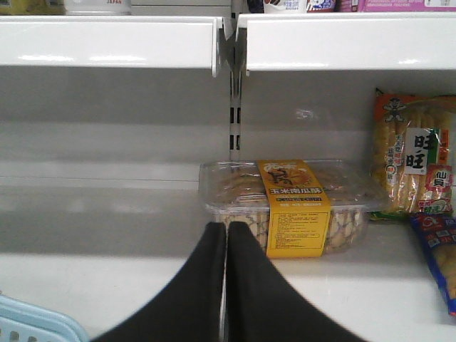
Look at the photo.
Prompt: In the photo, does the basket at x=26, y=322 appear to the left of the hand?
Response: yes

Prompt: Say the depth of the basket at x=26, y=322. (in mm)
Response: about 310 mm

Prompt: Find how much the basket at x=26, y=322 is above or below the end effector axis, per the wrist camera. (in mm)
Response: down by 173 mm

